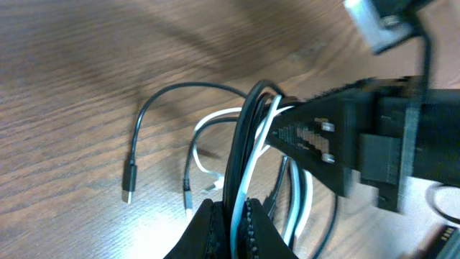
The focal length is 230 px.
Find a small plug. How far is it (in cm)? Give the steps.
Position in the image: (130, 173)
Edge pixels: (126, 202), (131, 159)
Apparent span = √((131 - 126)² + (202 - 159)²) = 43 px
Actual span ≈ 4.6 cm
Distance from the camera = focal length · actual span / apparent span = 230 · 4.6 / 43 = 24.6 cm
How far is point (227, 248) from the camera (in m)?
0.078
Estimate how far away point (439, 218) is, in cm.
46.6
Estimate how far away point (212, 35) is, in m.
0.309
